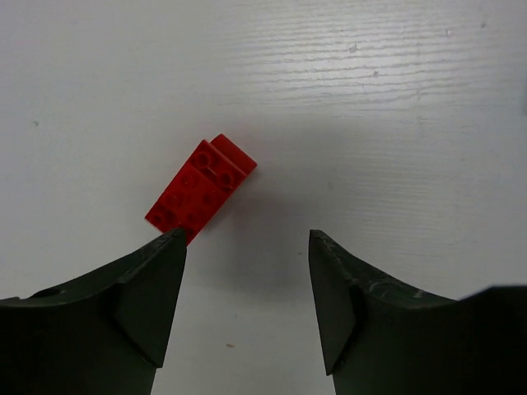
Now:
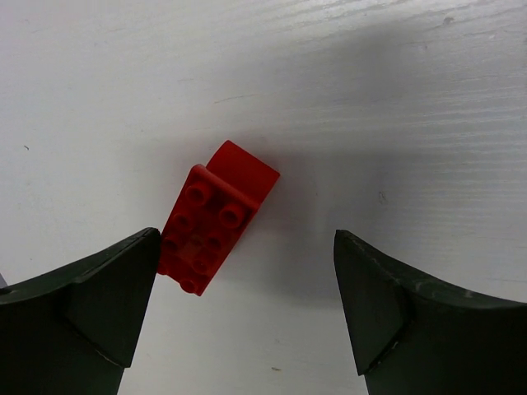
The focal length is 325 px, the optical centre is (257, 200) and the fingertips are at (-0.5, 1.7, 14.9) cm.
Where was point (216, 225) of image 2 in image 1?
[212, 187]
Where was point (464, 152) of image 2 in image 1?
[384, 158]
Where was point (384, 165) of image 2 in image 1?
[332, 163]
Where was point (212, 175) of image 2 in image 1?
[214, 148]
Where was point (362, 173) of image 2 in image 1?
[317, 167]
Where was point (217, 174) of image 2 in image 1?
[216, 150]
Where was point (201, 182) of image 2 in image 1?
[207, 151]
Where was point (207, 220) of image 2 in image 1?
[206, 182]
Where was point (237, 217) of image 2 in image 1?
[230, 179]
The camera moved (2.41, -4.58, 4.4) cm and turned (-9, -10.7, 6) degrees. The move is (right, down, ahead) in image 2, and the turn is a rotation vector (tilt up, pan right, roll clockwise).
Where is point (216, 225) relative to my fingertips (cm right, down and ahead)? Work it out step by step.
Same point in image 1: (212, 187)
Lens distortion: small
With the camera's turn undone = (212, 187) rotated by (9, 10.7, -6) degrees = (269, 137)
Shift in y = 137 - 225 = -88 px
Pixels from centre = 137 - 200 = -63 px
Depth = (focal length × move down - pixels from centre × move ahead) / shift = (325 × (-4.58) - (-63) × 4.4) / (-88) = (-1488.5 - (-277.2)) / (-88) = -1211.3 / (-88) = 13.8 cm
Right of the camera = (x - centre x) × depth / focal length = (216 - 257) × 13.8 / 325 = -1.7 cm
Down from the camera = (y - centre y) × depth / focal length = (225 - 200) × 13.8 / 325 = 1.1 cm
From the fingertips = (right, down, depth) - fingertips = (-1.7, 1.1, 13.8) - (-0.5, 1.7, 14.9) = (-1.2, -0.6, -1.1) cm
Is that point where the fingertips would close? maybe
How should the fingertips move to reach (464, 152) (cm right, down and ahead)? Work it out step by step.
Same point in image 1: (384, 158)
Lens distortion: small
With the camera's turn undone = (384, 158) rotated by (9, 10.7, -6) degrees = (458, 79)
Shift in y = 79 - 152 = -73 px
Pixels from centre = 79 - 200 = -121 px
Depth = (focal length × move down - pixels from centre × move ahead) / shift = (325 × (-4.58) - (-121) × 4.4) / (-73) = (-1488.5 - (-532.4)) / (-73) = -956.1 / (-73) = 13.1 cm
Right of the camera ≈ 8.5 cm
Down from the camera ≈ -2.0 cm
From the fingertips = (right, down, depth) - fingertips = (8.5, -2.0, 13.1) - (-0.5, 1.7, 14.9) = (9.0, -3.7, -1.8) cm
Is that point where the fingertips would close? no
